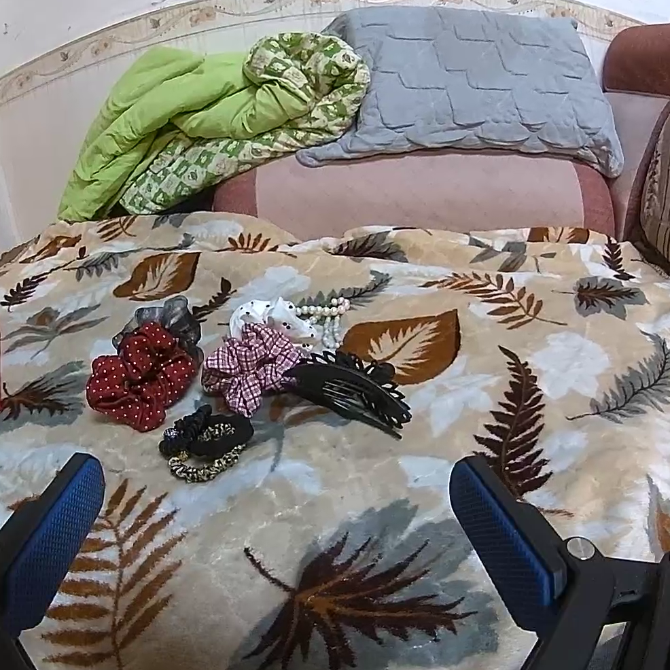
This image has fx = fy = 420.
I'd like to know the width of the pink striped scrunchie. Give it in cm. Leave out the unit.
Answer:
7.8
Q: distance between the pink striped scrunchie at (249,364) and the leaf-print blanket at (310,597) (cm)? Leave out the unit.
Answer:
21.4
Could you check which is nearer to the camera, the leaf-print blanket at (310,597) or the pink striped scrunchie?
Answer:
leaf-print blanket
